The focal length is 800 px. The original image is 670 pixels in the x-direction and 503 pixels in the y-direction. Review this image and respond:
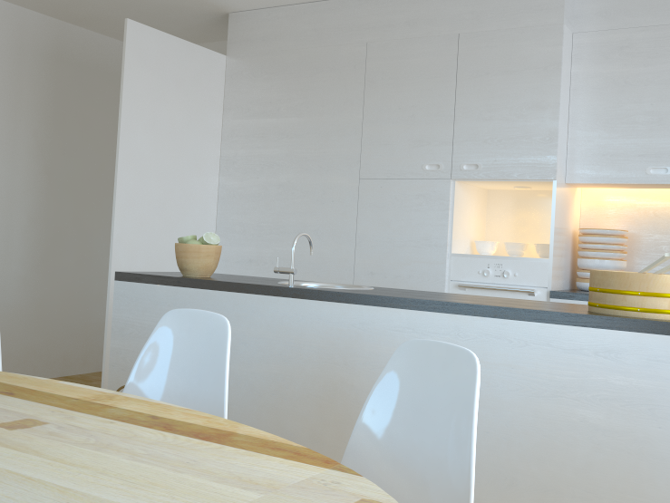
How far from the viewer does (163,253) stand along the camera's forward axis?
5.07 m

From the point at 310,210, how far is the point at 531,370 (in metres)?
2.73

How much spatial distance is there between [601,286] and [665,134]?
6.64 feet

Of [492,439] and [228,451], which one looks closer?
[228,451]

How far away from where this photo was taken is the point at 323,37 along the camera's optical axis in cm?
512

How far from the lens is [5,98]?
5541 millimetres

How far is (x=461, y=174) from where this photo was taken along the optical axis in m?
4.64

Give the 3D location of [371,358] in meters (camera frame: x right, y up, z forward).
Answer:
(0.13, -0.38, 2.88)

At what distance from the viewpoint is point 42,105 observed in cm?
582

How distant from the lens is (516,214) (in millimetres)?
5068

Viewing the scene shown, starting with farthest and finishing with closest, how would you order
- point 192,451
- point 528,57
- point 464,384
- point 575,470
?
1. point 528,57
2. point 575,470
3. point 464,384
4. point 192,451

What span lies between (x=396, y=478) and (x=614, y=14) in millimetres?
3407

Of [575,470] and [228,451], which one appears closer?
[228,451]

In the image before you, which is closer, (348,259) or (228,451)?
(228,451)

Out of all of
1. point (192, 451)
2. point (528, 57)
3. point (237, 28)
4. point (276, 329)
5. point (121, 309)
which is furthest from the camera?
point (237, 28)

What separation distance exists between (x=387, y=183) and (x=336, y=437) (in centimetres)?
223

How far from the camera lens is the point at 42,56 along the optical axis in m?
5.79

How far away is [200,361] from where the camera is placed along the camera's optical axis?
7.73 ft

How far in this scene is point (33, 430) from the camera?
152 cm

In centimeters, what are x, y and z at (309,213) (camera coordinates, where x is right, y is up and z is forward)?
(-16, 24, 514)

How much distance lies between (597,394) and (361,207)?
2.64 m

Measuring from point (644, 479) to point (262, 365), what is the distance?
4.58ft

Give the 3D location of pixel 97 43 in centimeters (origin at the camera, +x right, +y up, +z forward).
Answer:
(-188, 164, 625)
